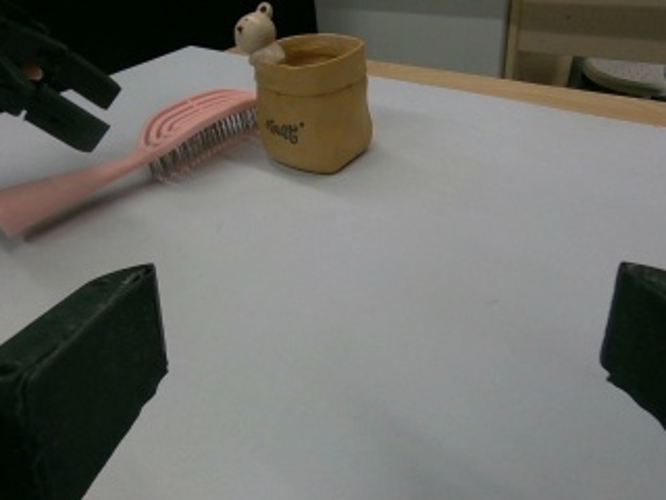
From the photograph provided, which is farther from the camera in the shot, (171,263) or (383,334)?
(171,263)

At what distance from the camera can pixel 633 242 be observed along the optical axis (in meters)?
0.23

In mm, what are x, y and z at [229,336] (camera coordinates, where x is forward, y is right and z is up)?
(216, -49, -41)

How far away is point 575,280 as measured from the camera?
0.21 m

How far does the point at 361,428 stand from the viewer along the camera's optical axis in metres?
0.17

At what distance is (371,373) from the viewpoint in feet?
0.62

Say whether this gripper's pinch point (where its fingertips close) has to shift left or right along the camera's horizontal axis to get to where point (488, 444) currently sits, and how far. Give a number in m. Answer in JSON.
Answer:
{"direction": "right", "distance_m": 0.044}

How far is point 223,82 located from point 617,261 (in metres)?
0.45

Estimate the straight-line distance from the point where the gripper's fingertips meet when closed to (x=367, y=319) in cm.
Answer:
10.3

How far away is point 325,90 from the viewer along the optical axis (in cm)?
28.4

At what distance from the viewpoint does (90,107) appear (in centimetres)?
50.6

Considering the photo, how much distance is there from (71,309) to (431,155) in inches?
11.41

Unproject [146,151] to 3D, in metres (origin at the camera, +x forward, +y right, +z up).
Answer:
(0.334, -0.137, 0.073)

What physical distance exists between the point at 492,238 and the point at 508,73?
134.1 cm

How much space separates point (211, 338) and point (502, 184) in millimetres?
199

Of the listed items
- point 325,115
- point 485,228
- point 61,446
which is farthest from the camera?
point 325,115

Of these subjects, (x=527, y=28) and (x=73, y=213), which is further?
(x=527, y=28)

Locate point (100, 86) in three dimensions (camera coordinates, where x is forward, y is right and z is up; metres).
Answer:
(0.353, -0.180, 0.127)

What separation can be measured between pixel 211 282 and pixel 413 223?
0.12 meters

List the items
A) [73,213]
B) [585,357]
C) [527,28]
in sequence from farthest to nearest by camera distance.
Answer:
[527,28] > [73,213] > [585,357]

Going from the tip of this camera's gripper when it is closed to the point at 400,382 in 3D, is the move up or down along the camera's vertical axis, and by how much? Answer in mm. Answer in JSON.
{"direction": "down", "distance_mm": 46}

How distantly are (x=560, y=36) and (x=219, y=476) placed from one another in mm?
1463

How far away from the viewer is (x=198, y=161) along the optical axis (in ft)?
1.19

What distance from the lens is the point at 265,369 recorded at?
19.8cm

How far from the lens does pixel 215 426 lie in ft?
0.59

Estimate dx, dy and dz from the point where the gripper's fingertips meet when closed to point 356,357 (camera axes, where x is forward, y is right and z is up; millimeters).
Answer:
(85, -1, -38)
